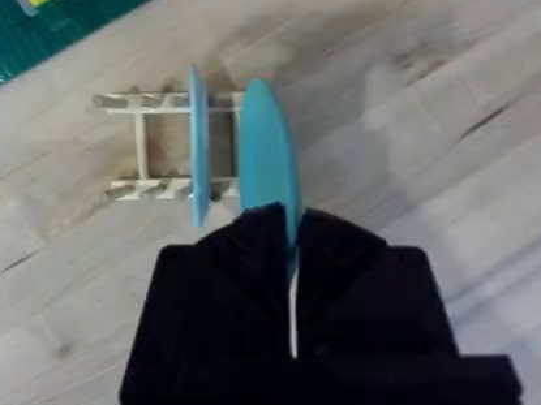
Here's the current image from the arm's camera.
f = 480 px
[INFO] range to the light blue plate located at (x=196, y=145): 27cm
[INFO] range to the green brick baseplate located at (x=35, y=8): 31cm
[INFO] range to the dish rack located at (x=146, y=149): 38cm
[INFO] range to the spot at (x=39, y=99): 39cm
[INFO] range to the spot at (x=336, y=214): 40cm
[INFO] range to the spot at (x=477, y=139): 39cm
